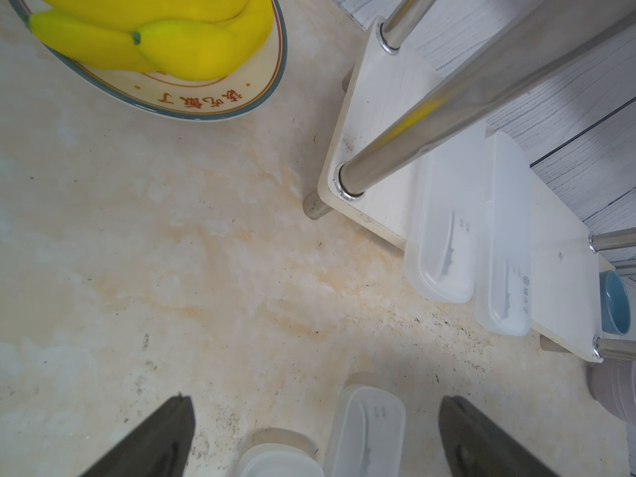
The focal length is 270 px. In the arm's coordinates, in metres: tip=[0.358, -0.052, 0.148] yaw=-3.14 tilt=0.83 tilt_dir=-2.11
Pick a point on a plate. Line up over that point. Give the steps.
Plate: at (223, 98)
Going straight down, the gripper lands at: (225, 355)
Gap right in the picture ≈ -0.018 m
Gap up in the picture ≈ 0.199 m
Picture right, in the arm's axes = (cos(yaw), sin(yaw)) = (cos(-3.14), sin(-3.14)) = (-1.000, -0.002)
Picture up, in the arm's axes = (-sin(yaw), cos(yaw)) = (0.002, -1.000)
Move = gap right × picture right + gap up × picture up = -0.018 × (-1.000, -0.002) + 0.199 × (0.002, -1.000) = (0.018, -0.199) m
Goal = tip + move = (0.358, -0.052) + (0.018, -0.199) = (0.376, -0.251) m
Length of the move = √(0.018² + (-0.199)²) = 0.200 m
Lined up already (within 0.02 m)? 0.200 ≥ 0.02, so no
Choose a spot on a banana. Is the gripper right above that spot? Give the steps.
Banana: at (123, 15)
Going straight down, the gripper lands at: (225, 355)
Gap right in the picture ≈ -0.084 m
Gap up in the picture ≈ 0.186 m
Picture right, in the arm's axes = (cos(yaw), sin(yaw)) = (cos(-3.14), sin(-3.14)) = (-1.000, -0.002)
Picture up, in the arm's axes = (-sin(yaw), cos(yaw)) = (0.002, -1.000)
Move = gap right × picture right + gap up × picture up = -0.084 × (-1.000, -0.002) + 0.186 × (0.002, -1.000) = (0.084, -0.186) m
Goal = tip + move = (0.358, -0.052) + (0.084, -0.186) = (0.442, -0.238) m
Length of the move = √(0.084² + (-0.186)²) = 0.204 m
Lined up (within 0.02 m)? 0.204 ≥ 0.02, so no
